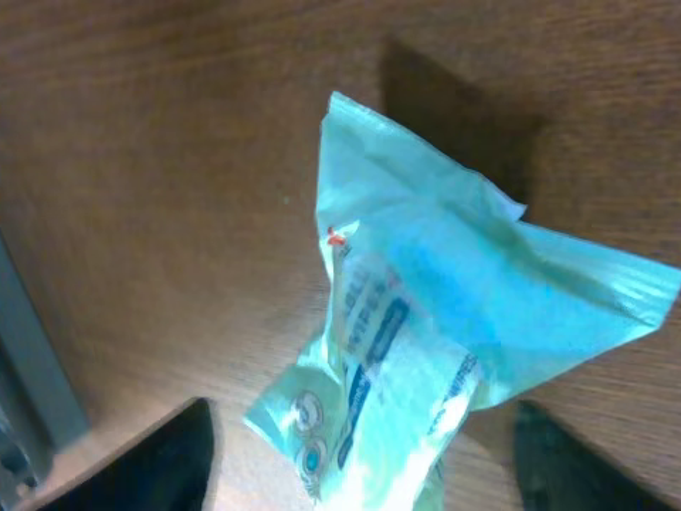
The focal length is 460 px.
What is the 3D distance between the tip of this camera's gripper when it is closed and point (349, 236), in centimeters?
4.0

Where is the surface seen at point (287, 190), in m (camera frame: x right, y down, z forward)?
(-0.017, -0.021, 0.151)

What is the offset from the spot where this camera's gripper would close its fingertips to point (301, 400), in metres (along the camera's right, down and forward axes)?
(-0.016, 0.012, 0.054)

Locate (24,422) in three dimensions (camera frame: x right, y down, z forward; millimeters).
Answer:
(-225, 119, 337)

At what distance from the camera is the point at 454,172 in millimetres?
92

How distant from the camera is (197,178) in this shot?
17.5cm

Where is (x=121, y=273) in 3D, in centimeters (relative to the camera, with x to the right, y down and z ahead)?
(-11.1, 0.9, 23.9)

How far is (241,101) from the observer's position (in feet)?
0.486

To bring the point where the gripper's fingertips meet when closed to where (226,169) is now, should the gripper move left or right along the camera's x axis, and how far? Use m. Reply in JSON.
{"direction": "left", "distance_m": 0.044}

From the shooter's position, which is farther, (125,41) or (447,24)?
(125,41)

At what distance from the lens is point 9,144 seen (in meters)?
0.258

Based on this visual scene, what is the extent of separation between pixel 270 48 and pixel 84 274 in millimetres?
195

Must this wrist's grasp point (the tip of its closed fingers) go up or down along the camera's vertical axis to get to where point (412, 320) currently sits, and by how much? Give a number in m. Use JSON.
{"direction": "up", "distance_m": 0.022}

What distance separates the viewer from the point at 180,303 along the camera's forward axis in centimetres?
21.7

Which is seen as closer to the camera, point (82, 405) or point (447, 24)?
point (447, 24)

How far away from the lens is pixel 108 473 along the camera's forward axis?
0.065 metres

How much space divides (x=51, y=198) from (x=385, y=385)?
0.239 metres

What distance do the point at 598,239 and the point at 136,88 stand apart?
6.51 inches

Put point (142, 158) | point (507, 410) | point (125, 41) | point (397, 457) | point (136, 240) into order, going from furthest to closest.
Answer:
point (136, 240)
point (142, 158)
point (125, 41)
point (507, 410)
point (397, 457)

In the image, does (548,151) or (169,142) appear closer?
(548,151)

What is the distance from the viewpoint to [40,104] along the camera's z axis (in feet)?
0.729

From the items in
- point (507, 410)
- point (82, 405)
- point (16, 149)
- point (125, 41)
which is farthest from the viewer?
point (82, 405)

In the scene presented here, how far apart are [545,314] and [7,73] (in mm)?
267

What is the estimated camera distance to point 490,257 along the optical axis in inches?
3.36

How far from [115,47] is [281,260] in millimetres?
102

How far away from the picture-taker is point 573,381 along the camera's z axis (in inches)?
4.63
